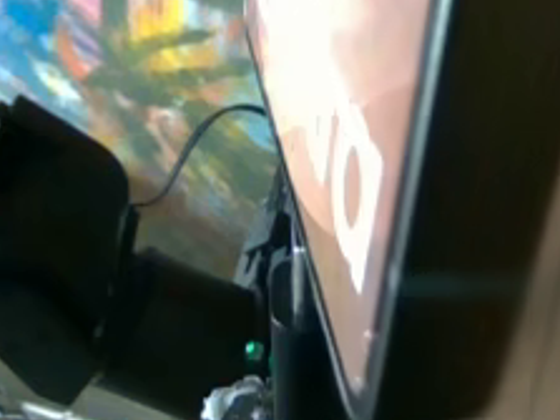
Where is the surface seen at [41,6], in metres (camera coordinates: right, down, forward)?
(-0.353, -0.301, 1.185)

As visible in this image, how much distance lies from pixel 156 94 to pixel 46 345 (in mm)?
1043

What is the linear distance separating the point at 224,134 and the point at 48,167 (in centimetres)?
105.5

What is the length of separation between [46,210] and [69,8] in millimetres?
943

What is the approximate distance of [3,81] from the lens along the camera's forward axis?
4.653 feet

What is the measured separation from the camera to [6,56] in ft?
4.39

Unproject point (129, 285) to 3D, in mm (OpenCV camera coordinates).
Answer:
(-60, 29, 329)

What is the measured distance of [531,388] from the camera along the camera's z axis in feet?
0.80

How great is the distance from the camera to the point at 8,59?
134.3 centimetres

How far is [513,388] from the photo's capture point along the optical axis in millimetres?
251

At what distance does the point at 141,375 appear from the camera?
1.083 ft

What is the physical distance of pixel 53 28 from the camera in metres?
1.23

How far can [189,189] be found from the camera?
1.58 m

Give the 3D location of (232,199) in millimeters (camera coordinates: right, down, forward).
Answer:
(-90, -21, 1554)

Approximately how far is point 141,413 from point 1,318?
78mm

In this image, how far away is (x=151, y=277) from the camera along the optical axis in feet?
1.10
